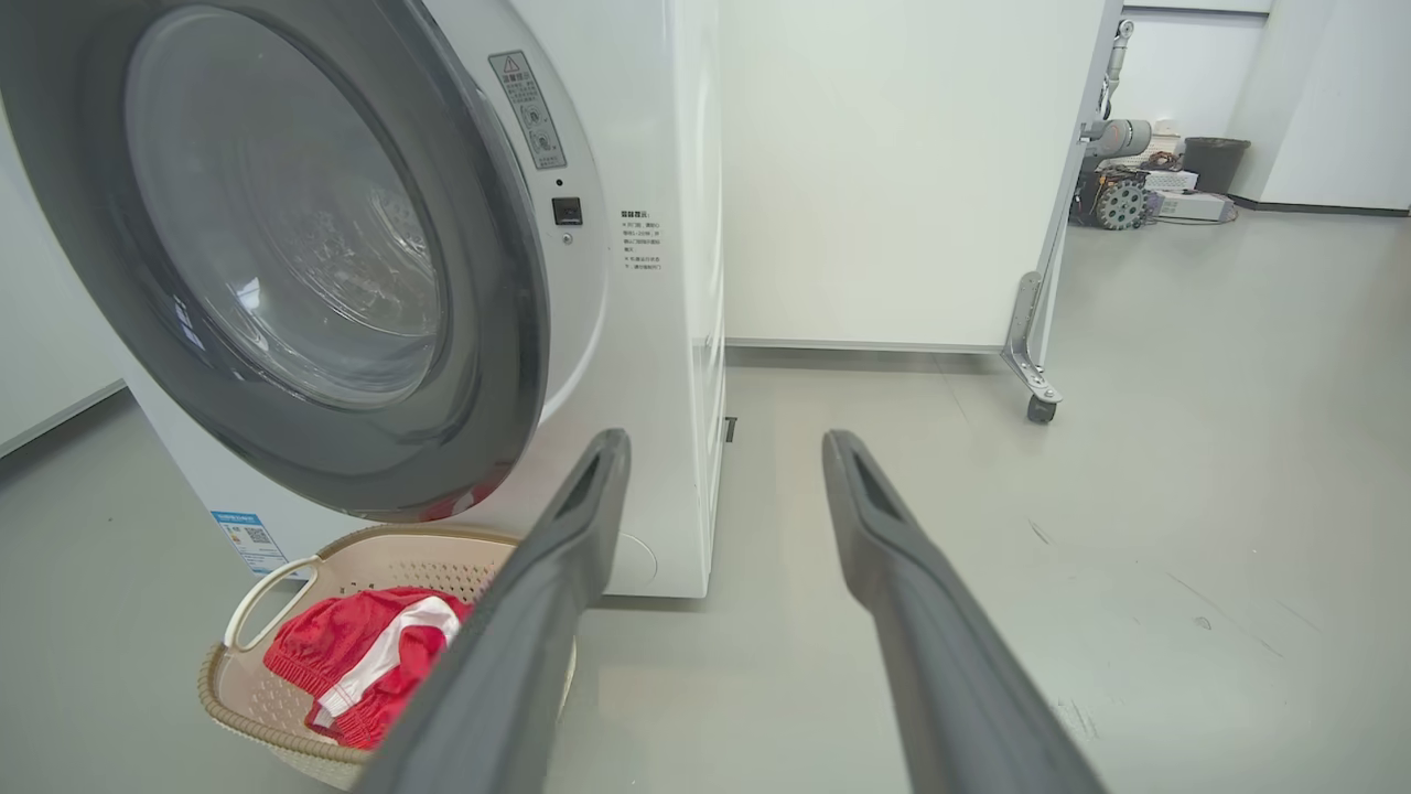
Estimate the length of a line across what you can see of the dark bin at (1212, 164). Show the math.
Actual span: about 26.0 cm
Opposite edges: (1183, 161), (1237, 167)
Apparent span = sqrt((1237 - 1183)^2 + (167 - 161)^2) = 54 px
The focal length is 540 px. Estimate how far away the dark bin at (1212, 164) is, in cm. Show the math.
Depth = focal length * actual span / apparent span = 540 * 26.0 / 54 = 260.0 cm
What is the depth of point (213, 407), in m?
0.481
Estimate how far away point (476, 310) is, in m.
0.337
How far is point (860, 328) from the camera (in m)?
1.087
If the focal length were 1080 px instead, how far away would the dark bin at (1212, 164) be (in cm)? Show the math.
Depth = focal length * actual span / apparent span = 1080 * 26.0 / 54 = 520.0 cm
